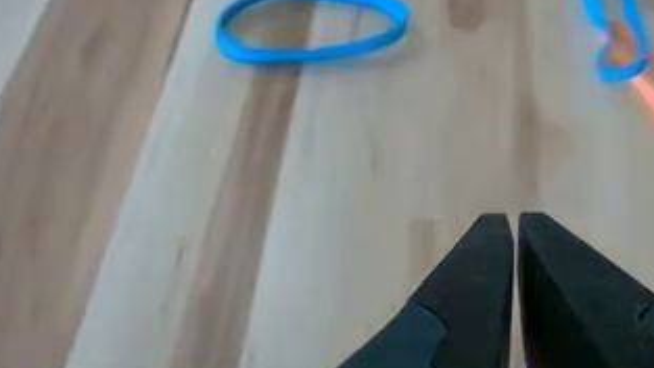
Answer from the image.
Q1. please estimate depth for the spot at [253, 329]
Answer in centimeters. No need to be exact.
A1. Approx. 21 cm

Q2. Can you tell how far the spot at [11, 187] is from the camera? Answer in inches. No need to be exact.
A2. Approx. 9 in

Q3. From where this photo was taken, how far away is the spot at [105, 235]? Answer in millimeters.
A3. Approx. 216 mm

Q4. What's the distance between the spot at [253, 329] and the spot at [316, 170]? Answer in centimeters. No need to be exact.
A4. Approx. 6 cm

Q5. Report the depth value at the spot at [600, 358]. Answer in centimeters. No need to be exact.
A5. Approx. 6 cm

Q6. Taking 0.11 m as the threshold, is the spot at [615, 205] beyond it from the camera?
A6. Yes

